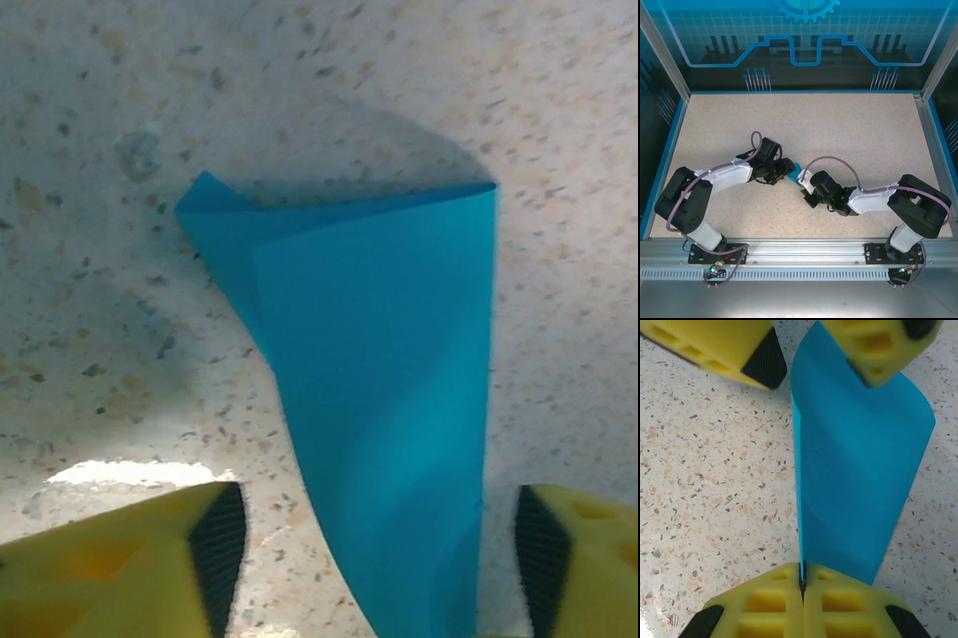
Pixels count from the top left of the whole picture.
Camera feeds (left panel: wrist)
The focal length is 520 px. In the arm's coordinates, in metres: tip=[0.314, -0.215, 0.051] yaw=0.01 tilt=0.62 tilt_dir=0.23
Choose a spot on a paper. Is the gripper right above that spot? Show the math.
Paper: at (386, 386)
Spot straight below the gripper: (291, 421)
Error right in the image ≈ 0.024 m
Error up in the image ≈ 0.004 m
Image right, in the arm's axes = (cos(yaw), sin(yaw)) = (cos(0.01), sin(0.01)) = (1.000, 0.010)
Image up, in the arm's axes = (-sin(yaw), cos(yaw)) = (-0.010, 1.000)
Move = error right × image right + error up × image up = 0.024 × (1.000, 0.010) + 0.004 × (-0.010, 1.000) = (0.024, 0.004) m
Target = tip + move = (0.314, -0.215) + (0.024, 0.004) = (0.338, -0.211) m
Distance to move = √(0.024² + 0.004²) = 0.024 m
Lined up (within 0.02 m)? 0.024 ≥ 0.02, so no
